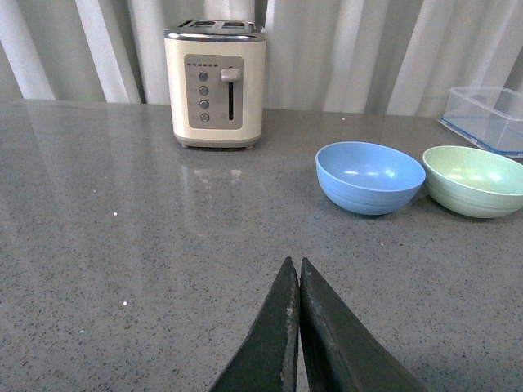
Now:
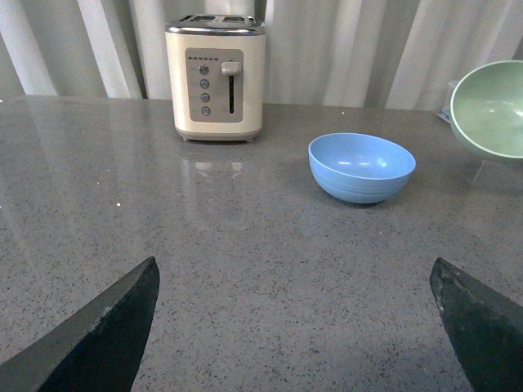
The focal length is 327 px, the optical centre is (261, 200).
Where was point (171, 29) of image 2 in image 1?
[170, 35]
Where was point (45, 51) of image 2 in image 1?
[43, 55]
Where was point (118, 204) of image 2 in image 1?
[115, 213]
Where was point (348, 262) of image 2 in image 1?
[349, 275]
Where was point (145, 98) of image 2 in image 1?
[144, 103]
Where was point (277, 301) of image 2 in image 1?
hidden
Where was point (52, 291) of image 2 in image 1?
[45, 305]
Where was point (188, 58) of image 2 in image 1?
[187, 64]
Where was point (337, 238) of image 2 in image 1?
[338, 250]
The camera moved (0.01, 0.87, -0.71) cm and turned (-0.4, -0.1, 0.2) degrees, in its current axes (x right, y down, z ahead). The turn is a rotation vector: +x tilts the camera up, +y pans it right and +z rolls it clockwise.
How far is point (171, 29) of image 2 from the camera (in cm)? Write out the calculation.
Same point in image 1: (170, 35)
Lens distortion: small
With the camera's turn undone = (170, 35) rotated by (0.4, 0.1, -0.2) degrees = (170, 33)
Shift in y = 33 - 29 = 4 px, too small to triangulate
Estimated depth ~ 46.7 cm
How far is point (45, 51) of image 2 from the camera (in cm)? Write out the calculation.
Same point in image 1: (43, 55)
Lens distortion: small
With the camera's turn undone = (43, 55) rotated by (0.4, 0.1, -0.2) degrees = (43, 53)
Shift in x = 43 - 45 = -2 px, too small to triangulate
Estimated depth ~ 72.5 cm
